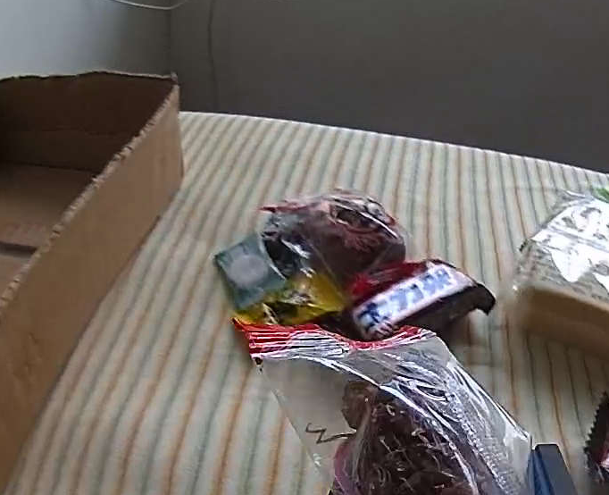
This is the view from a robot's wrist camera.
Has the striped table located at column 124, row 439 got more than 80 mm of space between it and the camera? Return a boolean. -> True
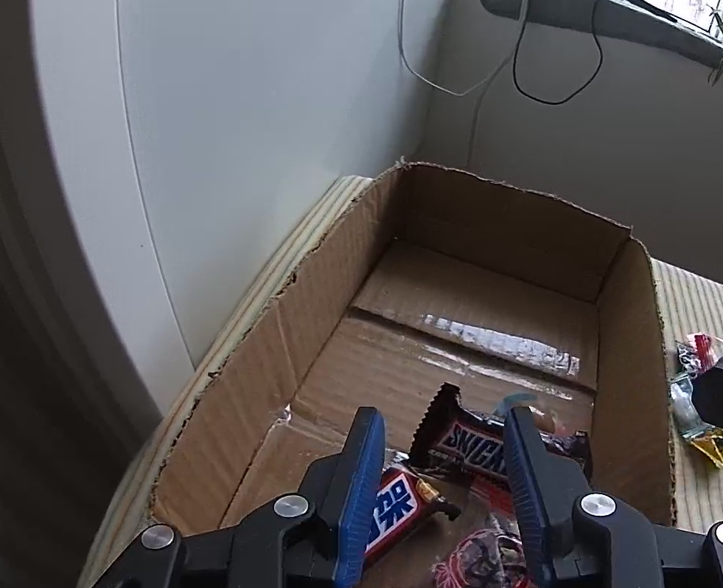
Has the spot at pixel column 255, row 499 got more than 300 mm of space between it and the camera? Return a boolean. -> False
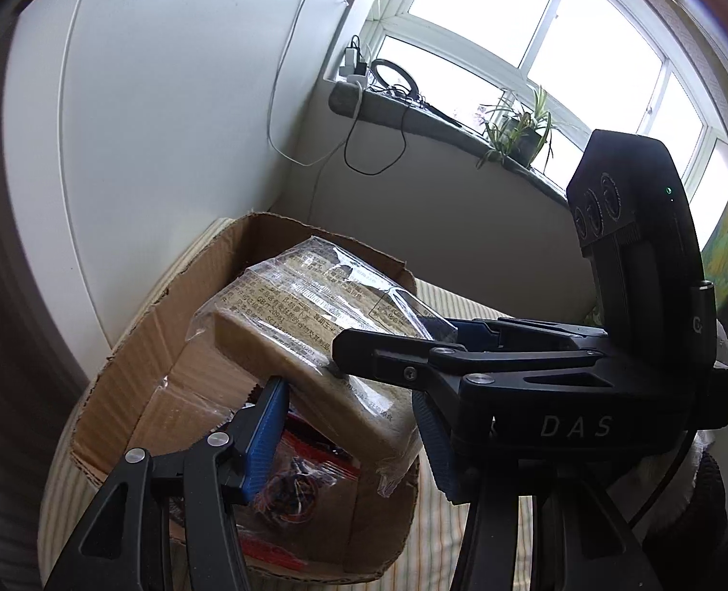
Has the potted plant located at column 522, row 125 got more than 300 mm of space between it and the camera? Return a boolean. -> True
